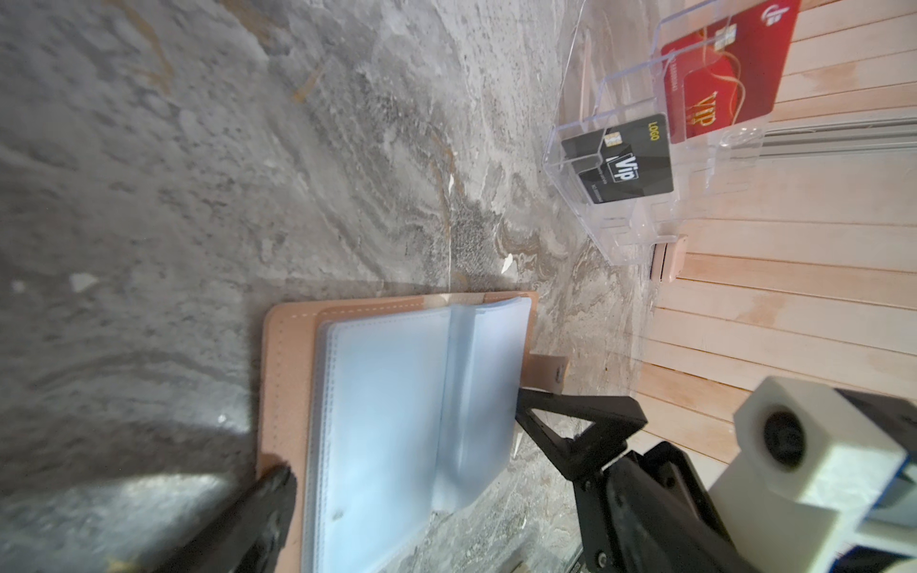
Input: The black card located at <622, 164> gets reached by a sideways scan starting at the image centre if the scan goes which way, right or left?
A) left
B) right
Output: B
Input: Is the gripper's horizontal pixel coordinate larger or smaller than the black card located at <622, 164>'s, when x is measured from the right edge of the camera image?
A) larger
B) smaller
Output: A
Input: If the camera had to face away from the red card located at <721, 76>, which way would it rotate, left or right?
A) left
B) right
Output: A
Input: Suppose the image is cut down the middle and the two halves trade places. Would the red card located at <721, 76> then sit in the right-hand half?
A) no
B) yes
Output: A
